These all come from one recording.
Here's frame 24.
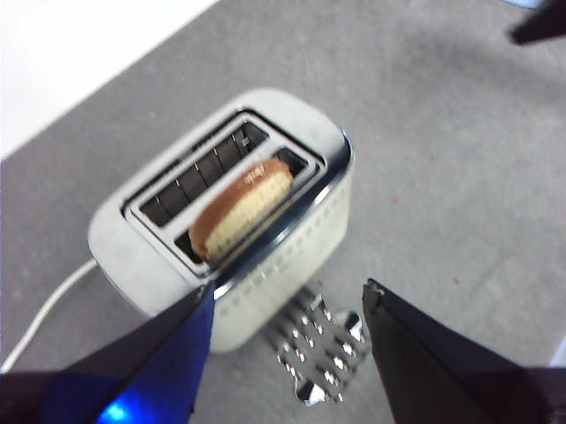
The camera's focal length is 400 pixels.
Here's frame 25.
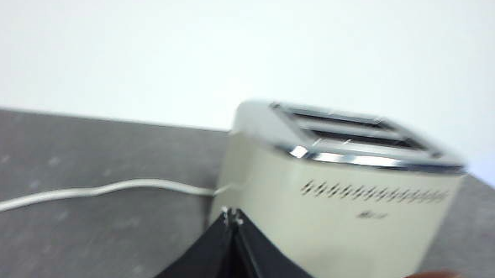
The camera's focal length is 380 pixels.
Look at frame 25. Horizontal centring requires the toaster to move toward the left.
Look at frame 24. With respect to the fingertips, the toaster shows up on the left side of the frame.
